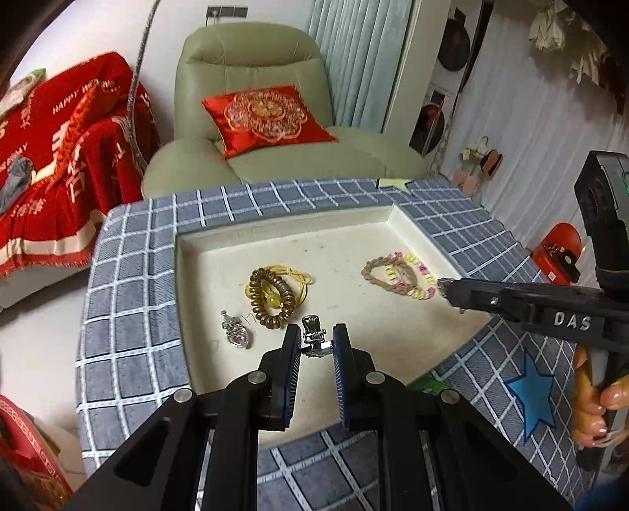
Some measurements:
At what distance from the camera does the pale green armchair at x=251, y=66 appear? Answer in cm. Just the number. 79.0
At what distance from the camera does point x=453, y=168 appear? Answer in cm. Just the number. 202.4
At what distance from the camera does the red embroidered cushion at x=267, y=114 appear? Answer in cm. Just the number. 72.0
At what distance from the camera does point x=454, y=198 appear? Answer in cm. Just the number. 48.7
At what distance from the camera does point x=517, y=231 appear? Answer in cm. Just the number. 167.5
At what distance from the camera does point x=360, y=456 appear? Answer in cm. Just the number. 14.1
